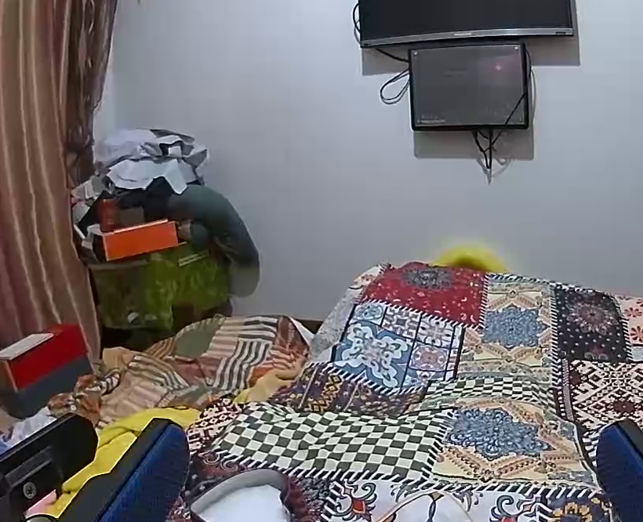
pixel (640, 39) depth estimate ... 1.2 metres
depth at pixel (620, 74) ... 1.3 metres
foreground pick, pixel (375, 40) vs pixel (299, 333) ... pixel (299, 333)
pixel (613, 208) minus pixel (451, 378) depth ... 0.6 metres
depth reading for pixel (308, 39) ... 1.7 metres
